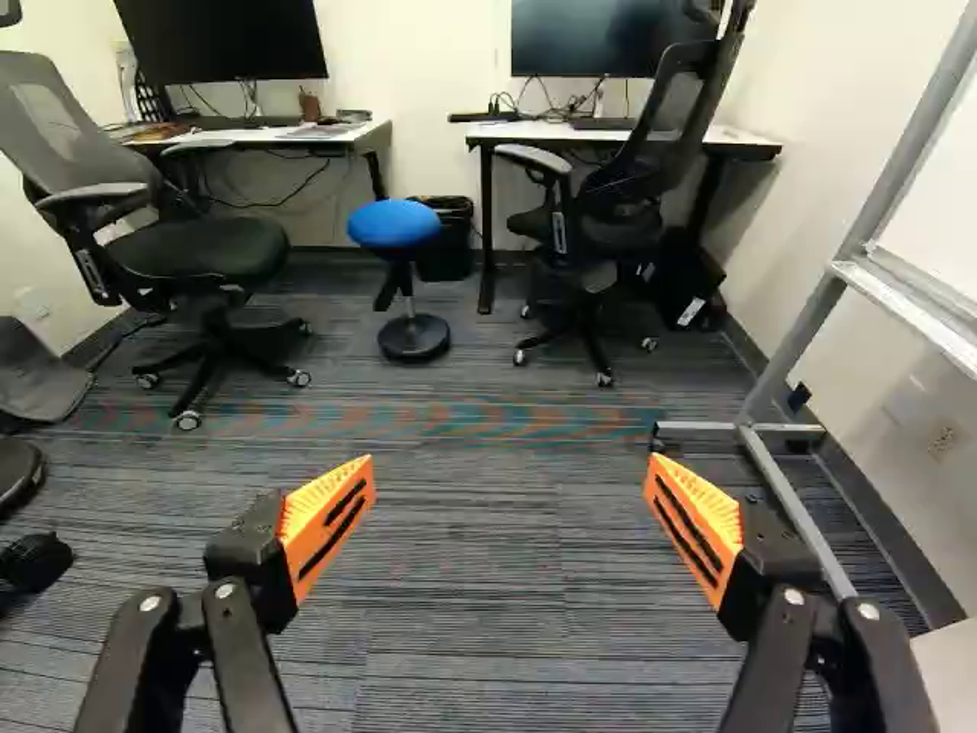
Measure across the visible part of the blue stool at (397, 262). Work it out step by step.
Physical size ≈ 61.2 cm
Edges: (392, 201), (406, 361)
Size in the image = sqrt((406 - 392)^2 + (361 - 201)^2) = 161 px
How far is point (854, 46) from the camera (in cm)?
107.7
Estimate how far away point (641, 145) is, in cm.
100.6
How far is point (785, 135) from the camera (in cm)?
140.0
